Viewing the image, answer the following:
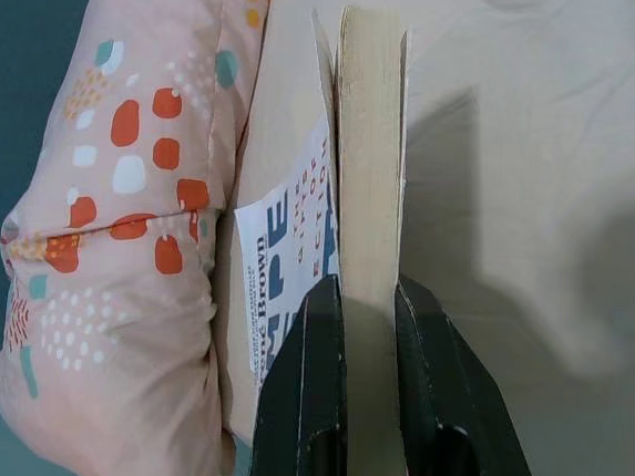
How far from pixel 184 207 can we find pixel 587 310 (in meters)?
0.279

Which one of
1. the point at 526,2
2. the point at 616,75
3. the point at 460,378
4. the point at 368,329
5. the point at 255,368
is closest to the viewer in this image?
the point at 460,378

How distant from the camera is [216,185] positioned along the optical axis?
36.4 centimetres

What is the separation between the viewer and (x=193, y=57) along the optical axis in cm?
35.7

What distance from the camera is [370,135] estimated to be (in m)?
0.104

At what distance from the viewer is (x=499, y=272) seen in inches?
6.00

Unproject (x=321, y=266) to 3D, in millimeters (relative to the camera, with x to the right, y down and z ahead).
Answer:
(2, 11, 176)

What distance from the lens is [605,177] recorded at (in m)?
0.131

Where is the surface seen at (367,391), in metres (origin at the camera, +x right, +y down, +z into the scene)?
(0.010, 0.031, 0.090)

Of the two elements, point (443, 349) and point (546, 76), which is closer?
point (443, 349)

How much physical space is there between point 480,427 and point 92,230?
0.322 m

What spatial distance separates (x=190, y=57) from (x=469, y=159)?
0.880 feet

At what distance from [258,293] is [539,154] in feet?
0.523

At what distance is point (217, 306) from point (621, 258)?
29.7cm

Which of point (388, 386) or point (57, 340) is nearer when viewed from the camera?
point (388, 386)

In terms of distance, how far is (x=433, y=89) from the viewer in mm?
196

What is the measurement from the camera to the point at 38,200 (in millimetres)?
358

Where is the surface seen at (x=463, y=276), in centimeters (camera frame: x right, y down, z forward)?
(5.3, 1.4, 16.4)

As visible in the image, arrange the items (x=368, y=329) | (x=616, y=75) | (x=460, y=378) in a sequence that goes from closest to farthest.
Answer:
(x=460, y=378) < (x=368, y=329) < (x=616, y=75)

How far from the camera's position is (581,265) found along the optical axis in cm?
13.2

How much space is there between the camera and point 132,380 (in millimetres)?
295

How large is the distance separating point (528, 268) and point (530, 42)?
83 millimetres

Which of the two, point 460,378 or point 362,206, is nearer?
point 460,378
